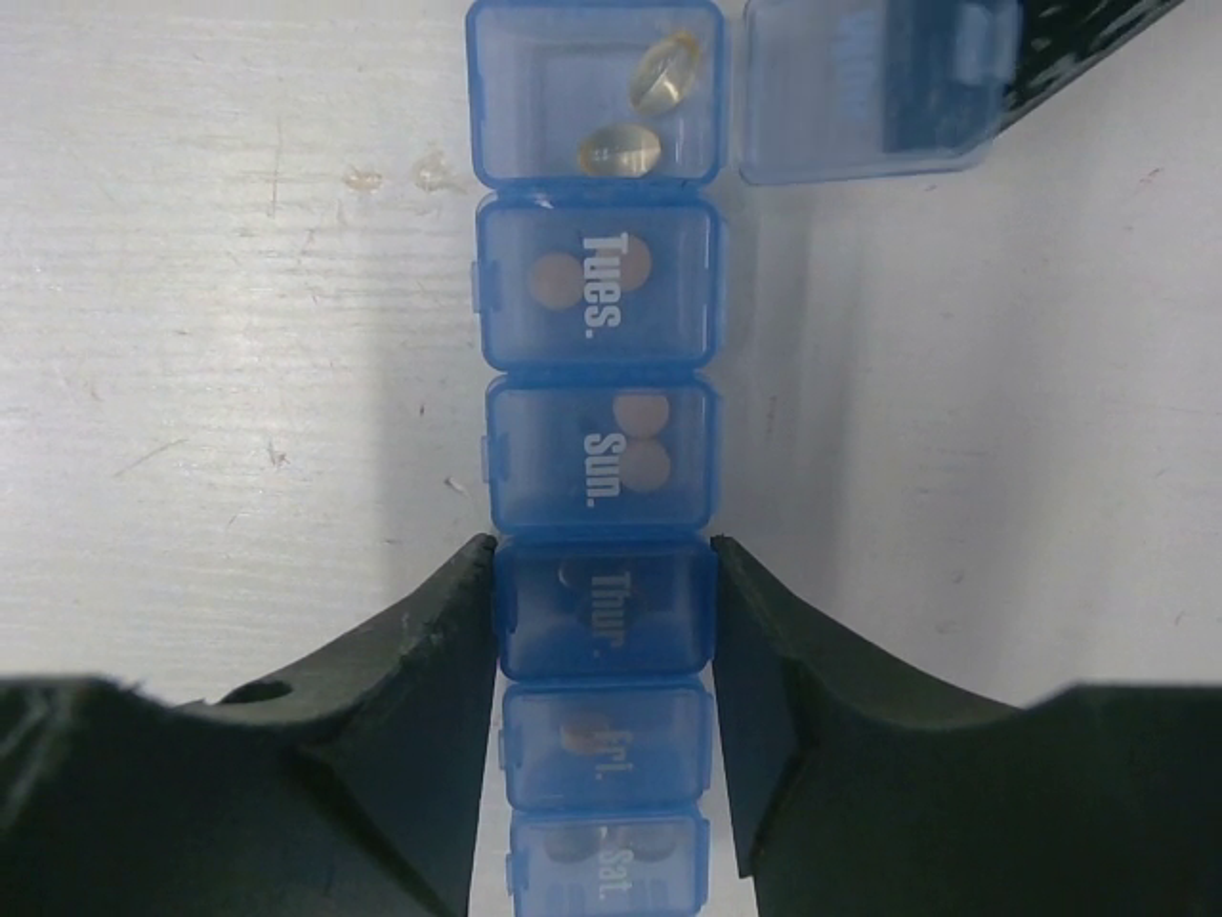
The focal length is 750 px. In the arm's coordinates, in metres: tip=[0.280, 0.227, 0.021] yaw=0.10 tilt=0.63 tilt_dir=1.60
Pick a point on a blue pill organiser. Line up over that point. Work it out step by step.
Blue pill organiser: at (596, 461)
Spot straight below the gripper: (607, 551)
Offset right in the image ~ -0.003 m
Offset up in the image ~ 0.024 m
Image right, in the arm's axes = (cos(yaw), sin(yaw)) = (cos(0.10), sin(0.10)) = (0.995, 0.100)
Image up, in the arm's axes = (-sin(yaw), cos(yaw)) = (-0.100, 0.995)
Move = offset right * image right + offset up * image up = -0.003 * (0.995, 0.100) + 0.024 * (-0.100, 0.995) = (-0.005, 0.024) m
Target = tip + move = (0.280, 0.227) + (-0.005, 0.024) = (0.275, 0.251) m
Length of the move = sqrt((-0.005)**2 + 0.024**2) = 0.025 m
Already lined up (within 0.02 m)? 0.025 >= 0.02, so no
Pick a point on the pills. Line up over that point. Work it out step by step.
Pills: at (625, 146)
Spot straight below the gripper: (607, 551)
Offset right in the image ~ 0.002 m
Offset up in the image ~ 0.073 m
Image right, in the arm's axes = (cos(yaw), sin(yaw)) = (cos(0.10), sin(0.10)) = (0.995, 0.100)
Image up, in the arm's axes = (-sin(yaw), cos(yaw)) = (-0.100, 0.995)
Move = offset right * image right + offset up * image up = 0.002 * (0.995, 0.100) + 0.073 * (-0.100, 0.995) = (-0.005, 0.073) m
Target = tip + move = (0.280, 0.227) + (-0.005, 0.073) = (0.275, 0.300) m
Length of the move = sqrt((-0.005)**2 + 0.073**2) = 0.073 m
Already lined up (within 0.02 m)? 0.073 >= 0.02, so no
